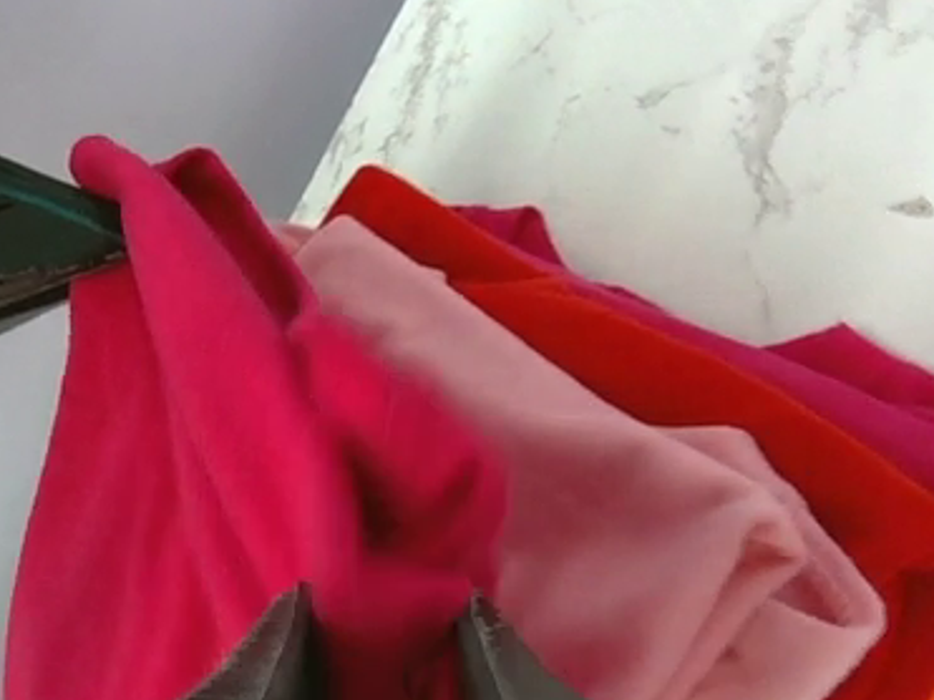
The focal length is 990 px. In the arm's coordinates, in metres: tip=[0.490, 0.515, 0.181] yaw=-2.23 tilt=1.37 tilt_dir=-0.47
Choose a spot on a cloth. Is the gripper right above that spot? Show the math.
Cloth: pixel (673, 582)
Where the gripper would land: (385, 615)
Offset right in the image ≈ 0.018 m
Offset up in the image ≈ 0.016 m
Image right, in the arm's axes = (cos(yaw), sin(yaw)) = (cos(-2.23), sin(-2.23)) = (-0.612, -0.790)
Image up, in the arm's axes = (-sin(yaw), cos(yaw)) = (0.790, -0.612)
Move = offset right × image right + offset up × image up = 0.018 × (-0.612, -0.790) + 0.016 × (0.790, -0.612) = (0.002, -0.024) m
Goal = tip + move = (0.490, 0.515) + (0.002, -0.024) = (0.492, 0.491) m
Length of the move = √(0.002² + (-0.024)²) = 0.024 m
Lined up (within 0.02 m)? 0.024 ≥ 0.02, so no
